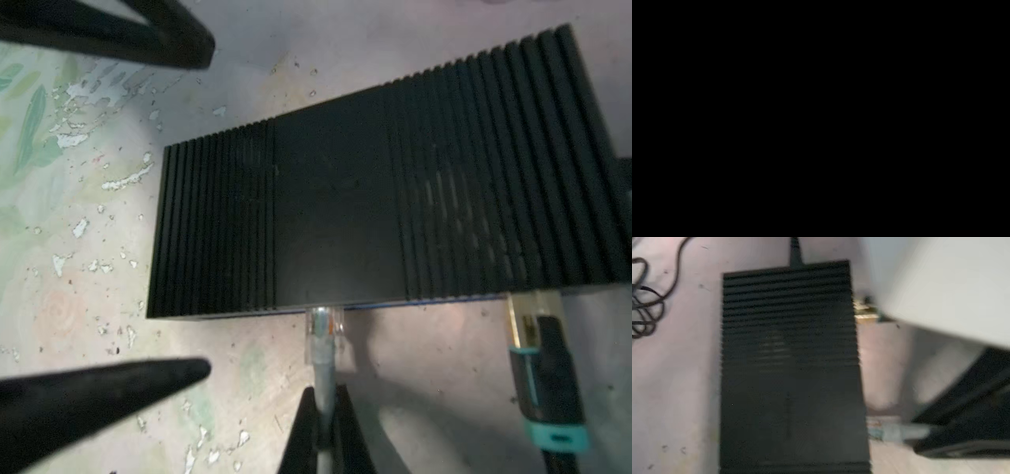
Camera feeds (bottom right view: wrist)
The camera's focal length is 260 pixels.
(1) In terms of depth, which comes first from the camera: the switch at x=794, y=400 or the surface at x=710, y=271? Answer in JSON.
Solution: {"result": "switch at x=794, y=400"}
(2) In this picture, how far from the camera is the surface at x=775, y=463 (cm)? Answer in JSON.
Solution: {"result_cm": 10.5}
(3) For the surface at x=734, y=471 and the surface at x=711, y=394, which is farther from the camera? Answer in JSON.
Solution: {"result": "surface at x=711, y=394"}
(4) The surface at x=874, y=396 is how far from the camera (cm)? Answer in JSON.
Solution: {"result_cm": 14.4}
